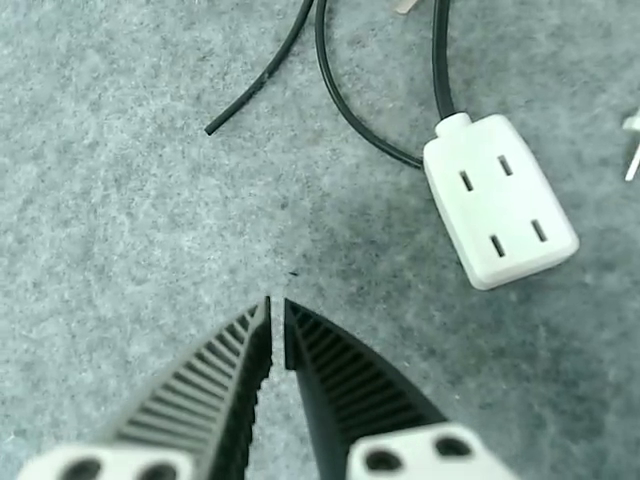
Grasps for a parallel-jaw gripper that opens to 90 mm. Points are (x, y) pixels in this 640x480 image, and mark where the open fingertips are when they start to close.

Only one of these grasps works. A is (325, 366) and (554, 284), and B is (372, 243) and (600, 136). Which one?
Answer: B

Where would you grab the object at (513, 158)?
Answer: [[410, 238], [572, 172]]

